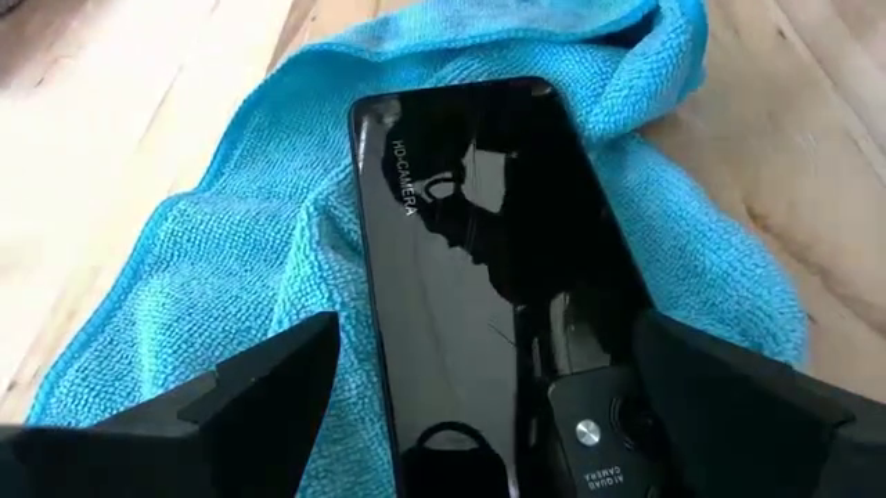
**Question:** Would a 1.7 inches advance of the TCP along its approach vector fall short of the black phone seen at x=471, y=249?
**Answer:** no

